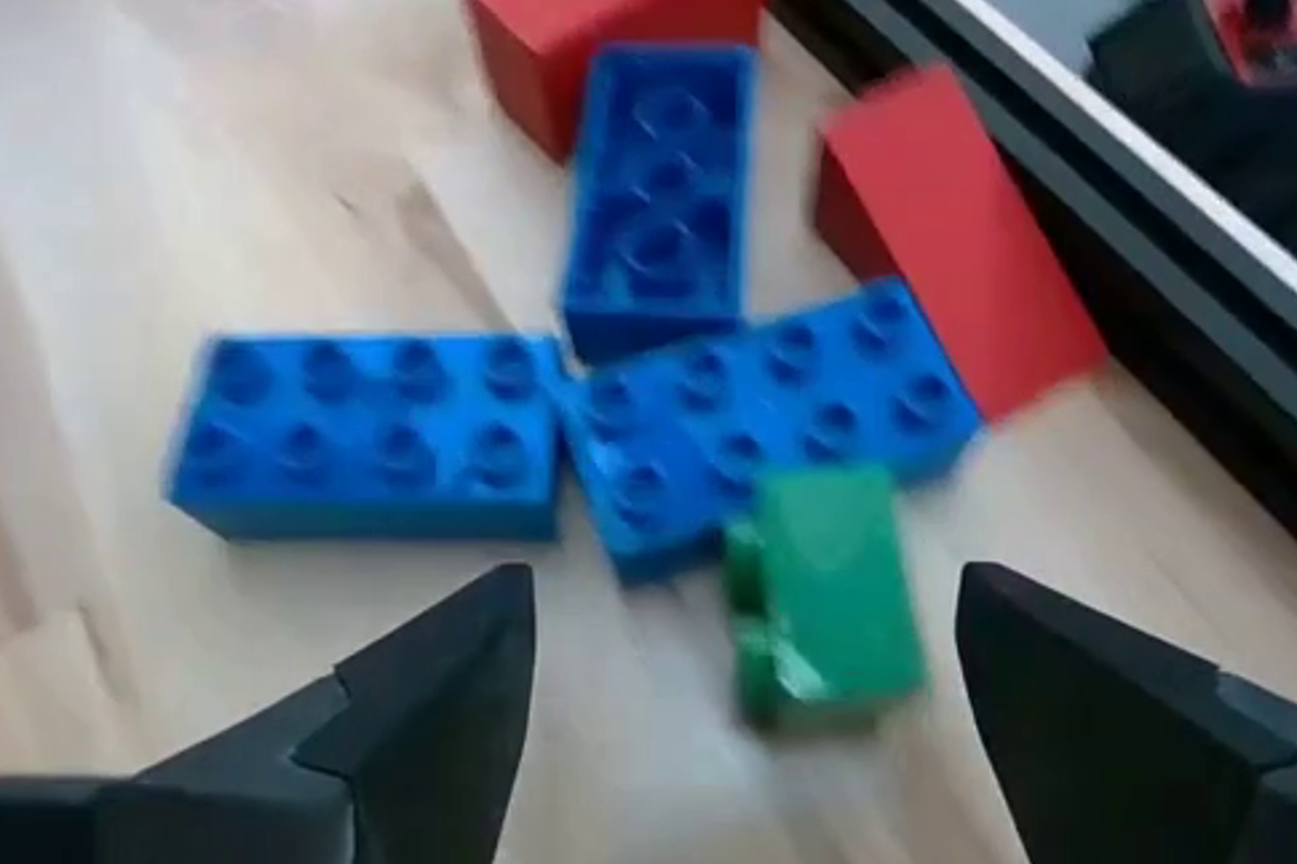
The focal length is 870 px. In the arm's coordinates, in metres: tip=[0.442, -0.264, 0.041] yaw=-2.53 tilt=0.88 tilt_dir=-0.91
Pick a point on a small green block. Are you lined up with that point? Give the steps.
Small green block: at (824, 600)
Going straight down, the gripper lands at: (742, 642)
Offset right in the image ≈ 0.011 m
Offset up in the image ≈ 0.003 m
Image right, in the arm's axes = (cos(yaw), sin(yaw)) = (cos(-2.53), sin(-2.53)) = (-0.819, -0.574)
Image up, in the arm's axes = (-sin(yaw), cos(yaw)) = (0.574, -0.819)
Move = offset right × image right + offset up × image up = 0.011 × (-0.819, -0.574) + 0.003 × (0.574, -0.819) = (-0.007, -0.009) m
Target = tip + move = (0.442, -0.264) + (-0.007, -0.009) = (0.435, -0.273) m
Distance to move = √((-0.007)² + (-0.009)²) = 0.011 m
Lined up (within 0.02 m)? 0.011 < 0.02, so yes
